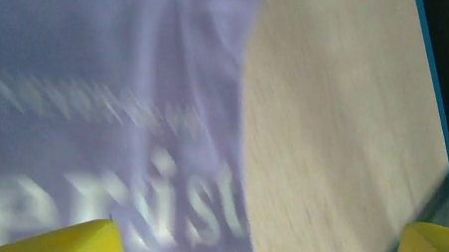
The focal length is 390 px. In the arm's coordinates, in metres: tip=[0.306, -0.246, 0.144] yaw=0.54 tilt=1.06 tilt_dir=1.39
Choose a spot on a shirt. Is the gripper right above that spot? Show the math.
Shirt: at (86, 61)
Where the gripper would land: (72, 220)
Error right in the image ≈ -0.003 m
Error up in the image ≈ 0.069 m
Image right, in the arm's axes = (cos(yaw), sin(yaw)) = (cos(0.54), sin(0.54)) = (0.858, 0.514)
Image up, in the arm's axes = (-sin(yaw), cos(yaw)) = (-0.514, 0.858)
Move = error right × image right + error up × image up = -0.003 × (0.858, 0.514) + 0.069 × (-0.514, 0.858) = (-0.038, 0.058) m
New position = tip + move = (0.306, -0.246) + (-0.038, 0.058) = (0.268, -0.188) m
Distance to move = √((-0.038)² + 0.058²) = 0.069 m
Lined up (within 0.02 m)? 0.069 ≥ 0.02, so no
